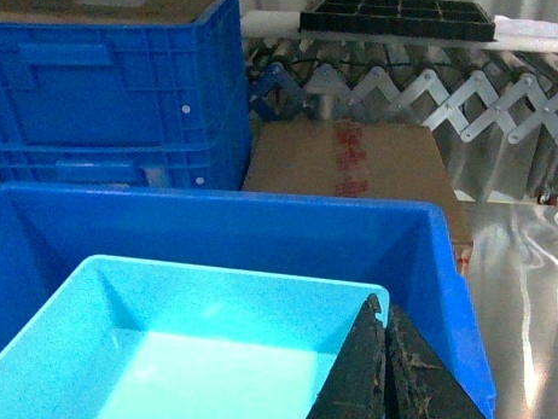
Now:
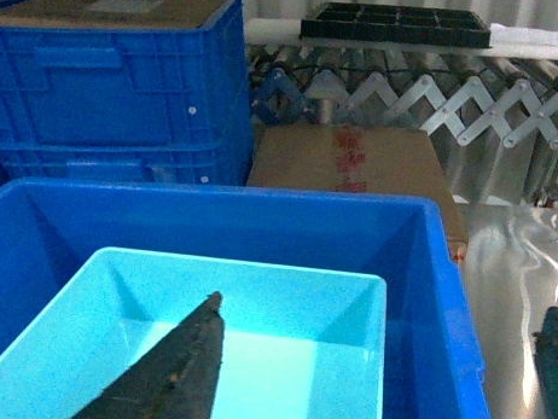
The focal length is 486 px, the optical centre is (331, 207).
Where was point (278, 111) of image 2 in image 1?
[276, 107]
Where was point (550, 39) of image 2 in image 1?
[555, 31]
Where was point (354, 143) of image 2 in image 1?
[355, 140]
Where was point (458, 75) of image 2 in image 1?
[461, 69]
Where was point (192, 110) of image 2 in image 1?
[186, 109]
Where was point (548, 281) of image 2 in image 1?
[553, 282]
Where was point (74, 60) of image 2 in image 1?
[61, 57]
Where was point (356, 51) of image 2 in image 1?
[357, 44]
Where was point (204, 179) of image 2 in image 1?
[200, 180]
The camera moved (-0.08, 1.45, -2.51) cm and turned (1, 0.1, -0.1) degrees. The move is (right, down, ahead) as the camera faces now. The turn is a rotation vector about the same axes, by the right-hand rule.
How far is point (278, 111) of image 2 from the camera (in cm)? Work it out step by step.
Same point in image 1: (276, 107)
Lens distortion: small
With the camera's turn undone = (276, 107) rotated by (-1, -0.1, 0.1) degrees = (275, 116)
Shift in y = 116 - 111 = 5 px, too small to triangulate
Depth ≈ 117.9 cm
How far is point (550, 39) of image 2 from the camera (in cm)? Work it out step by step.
Same point in image 1: (555, 31)
Lens distortion: small
With the camera's turn undone = (555, 31) rotated by (-1, -0.1, 0.1) degrees = (553, 41)
Shift in x = 553 - 550 = 3 px, too small to triangulate
Depth ≈ 128.2 cm
